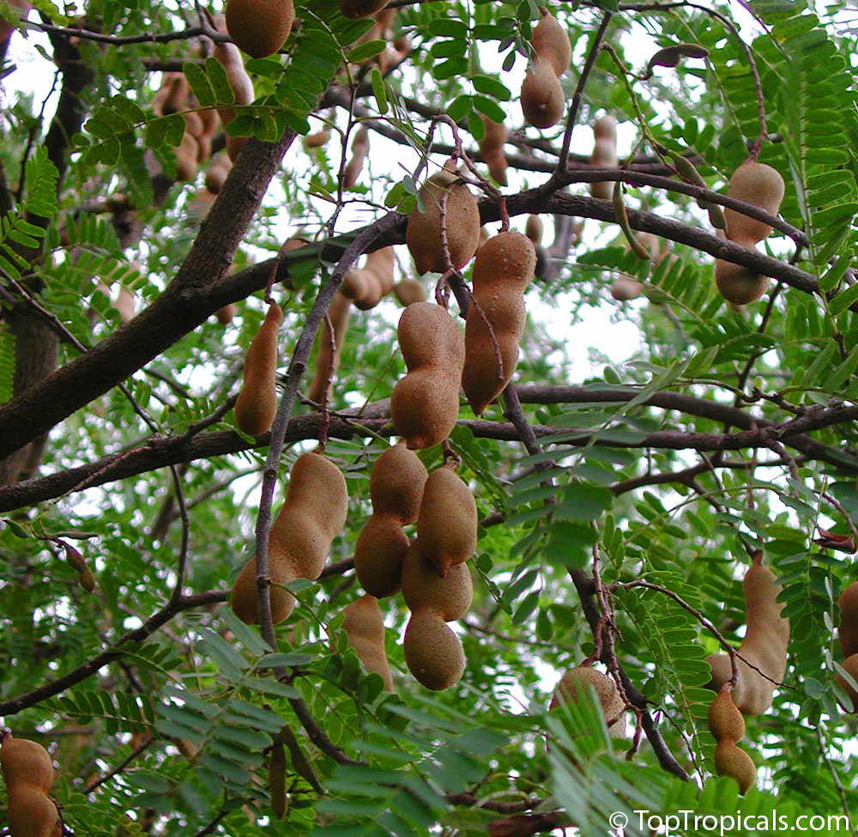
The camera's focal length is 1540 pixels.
Prompt: Could you check if the brown tamarind pod located at (496, 317) is closer to the camera than 1000 millimetres? Write 1 for yes and 0 for no.
Response: 1

Prompt: quick q: point (751, 685) farther from cam than the tan pod located at (297, 536)? Write 1 for yes and 0 for no.
Response: 1

Prompt: Given point (827, 154) and point (473, 379), return the one farther from the camera.
Response: point (827, 154)

Prompt: How far away from the viewer does point (543, 97) sit in mm?
Response: 779

